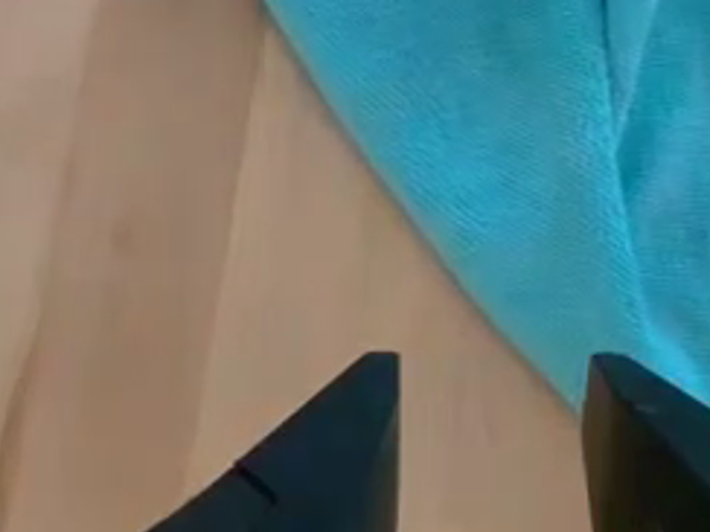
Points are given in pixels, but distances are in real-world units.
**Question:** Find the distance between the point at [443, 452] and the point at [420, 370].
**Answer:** Roughly 2.7 centimeters

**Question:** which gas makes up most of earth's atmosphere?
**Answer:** nitrogen

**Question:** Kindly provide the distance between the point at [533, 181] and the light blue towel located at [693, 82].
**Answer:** Roughly 7.6 centimeters

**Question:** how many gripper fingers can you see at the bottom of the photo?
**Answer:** there are two gripper fingers.

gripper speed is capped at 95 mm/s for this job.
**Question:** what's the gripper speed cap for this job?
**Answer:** the gripper speed is capped at 95 mm/s.

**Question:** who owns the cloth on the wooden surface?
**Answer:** can't tell from a photo

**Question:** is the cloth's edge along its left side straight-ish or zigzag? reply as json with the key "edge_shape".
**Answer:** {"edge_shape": "straight-ish"}

